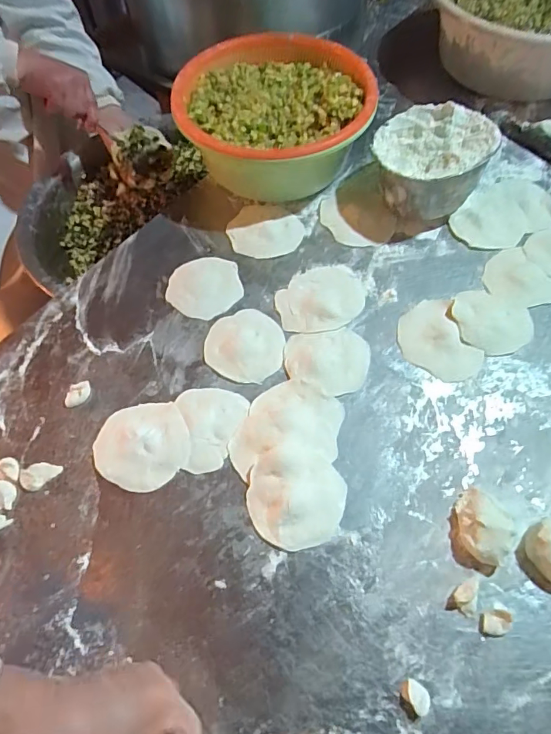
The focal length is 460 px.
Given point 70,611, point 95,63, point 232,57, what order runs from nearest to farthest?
point 70,611, point 232,57, point 95,63

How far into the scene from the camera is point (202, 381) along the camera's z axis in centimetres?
53.9

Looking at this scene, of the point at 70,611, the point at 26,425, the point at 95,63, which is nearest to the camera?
the point at 70,611

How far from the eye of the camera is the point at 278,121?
646mm

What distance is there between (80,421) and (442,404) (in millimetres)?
408

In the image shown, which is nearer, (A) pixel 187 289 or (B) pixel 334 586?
(B) pixel 334 586

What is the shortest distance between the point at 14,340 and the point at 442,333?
52.6 cm

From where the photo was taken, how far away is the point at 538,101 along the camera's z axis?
75.7 centimetres

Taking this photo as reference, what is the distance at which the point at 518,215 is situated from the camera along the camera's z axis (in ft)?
2.08

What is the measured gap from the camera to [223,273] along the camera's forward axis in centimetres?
60.9

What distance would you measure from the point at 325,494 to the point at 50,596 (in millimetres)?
278

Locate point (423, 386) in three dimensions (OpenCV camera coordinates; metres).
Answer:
(0.168, 0.022, 0.523)

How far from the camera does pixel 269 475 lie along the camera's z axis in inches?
18.47

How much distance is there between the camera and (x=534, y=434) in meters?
0.49

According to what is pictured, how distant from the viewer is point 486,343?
539mm

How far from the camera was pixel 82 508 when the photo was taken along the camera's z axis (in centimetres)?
47.4

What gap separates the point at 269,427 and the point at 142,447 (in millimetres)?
137

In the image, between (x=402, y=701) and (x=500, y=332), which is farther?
(x=500, y=332)

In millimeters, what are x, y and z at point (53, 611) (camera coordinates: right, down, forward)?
(-206, 227, 427)

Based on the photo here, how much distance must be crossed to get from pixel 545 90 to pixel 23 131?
93.6 centimetres

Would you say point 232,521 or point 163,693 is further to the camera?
point 232,521

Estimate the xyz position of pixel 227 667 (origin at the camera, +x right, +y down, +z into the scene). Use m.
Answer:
(-0.042, 0.264, 0.403)

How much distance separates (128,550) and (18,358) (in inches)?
11.05
